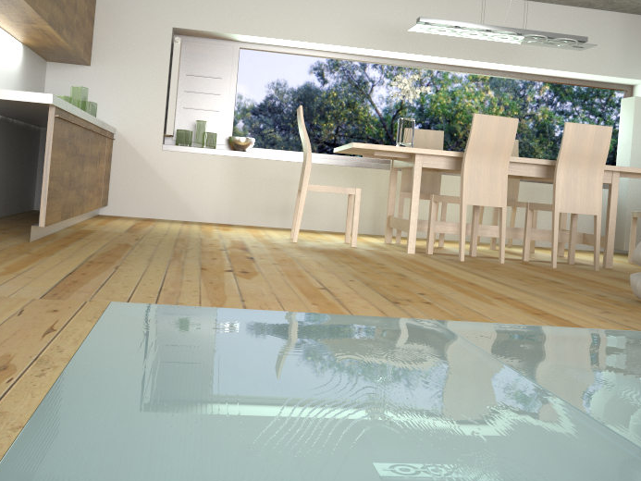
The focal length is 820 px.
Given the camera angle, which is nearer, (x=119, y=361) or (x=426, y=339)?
(x=119, y=361)

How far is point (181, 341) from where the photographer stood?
220cm

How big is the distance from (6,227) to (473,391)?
13.9 ft

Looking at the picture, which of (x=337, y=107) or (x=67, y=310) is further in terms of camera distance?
(x=337, y=107)

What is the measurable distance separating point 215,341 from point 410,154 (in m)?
4.03

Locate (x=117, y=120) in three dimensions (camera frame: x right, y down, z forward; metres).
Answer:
(-1.87, -1.10, 7.51)

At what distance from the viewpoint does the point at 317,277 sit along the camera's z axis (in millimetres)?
3926

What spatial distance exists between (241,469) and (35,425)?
387mm

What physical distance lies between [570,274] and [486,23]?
3.57 metres

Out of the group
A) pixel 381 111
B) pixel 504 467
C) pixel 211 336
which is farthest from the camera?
pixel 381 111

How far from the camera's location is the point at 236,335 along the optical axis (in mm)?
2348

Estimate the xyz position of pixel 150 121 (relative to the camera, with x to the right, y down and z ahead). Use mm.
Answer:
(-1572, -1100, 7557)

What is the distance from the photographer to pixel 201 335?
2.31m

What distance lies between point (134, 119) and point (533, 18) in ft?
13.2

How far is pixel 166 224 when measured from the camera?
697 centimetres

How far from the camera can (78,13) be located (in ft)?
21.3

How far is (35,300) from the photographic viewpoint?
105 inches

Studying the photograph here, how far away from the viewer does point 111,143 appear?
291 inches

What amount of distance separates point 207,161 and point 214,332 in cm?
545

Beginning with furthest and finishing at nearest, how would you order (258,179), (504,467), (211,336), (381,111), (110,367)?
(381,111) > (258,179) > (211,336) > (110,367) > (504,467)

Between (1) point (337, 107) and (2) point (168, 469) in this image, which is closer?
(2) point (168, 469)

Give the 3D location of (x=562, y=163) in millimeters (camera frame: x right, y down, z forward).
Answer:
(1696, -539, 5672)

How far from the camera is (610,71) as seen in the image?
8175mm
